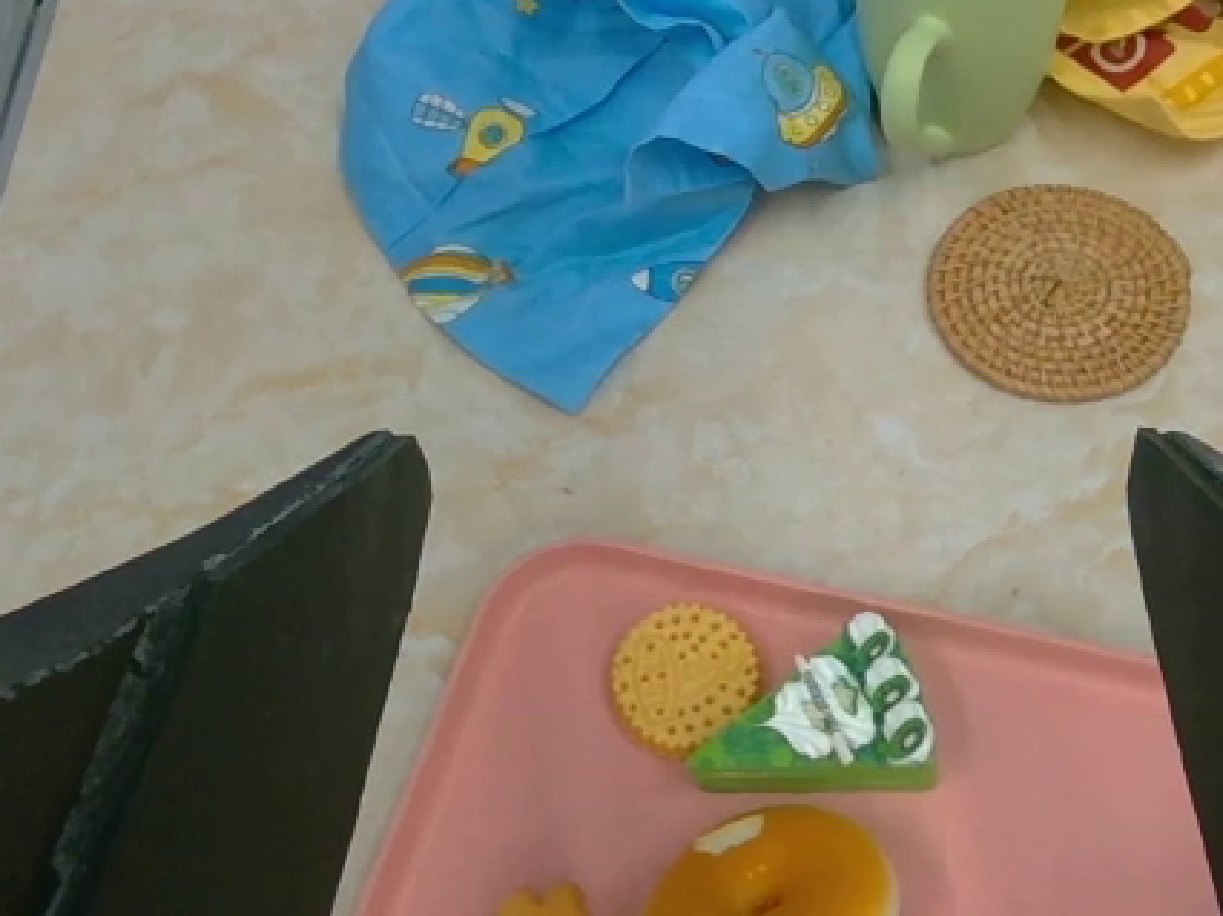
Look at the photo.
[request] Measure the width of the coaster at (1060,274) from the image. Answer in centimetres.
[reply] 9.8 centimetres
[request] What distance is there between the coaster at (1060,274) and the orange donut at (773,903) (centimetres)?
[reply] 25.2 centimetres
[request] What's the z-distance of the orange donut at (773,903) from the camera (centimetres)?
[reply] 32.1 centimetres
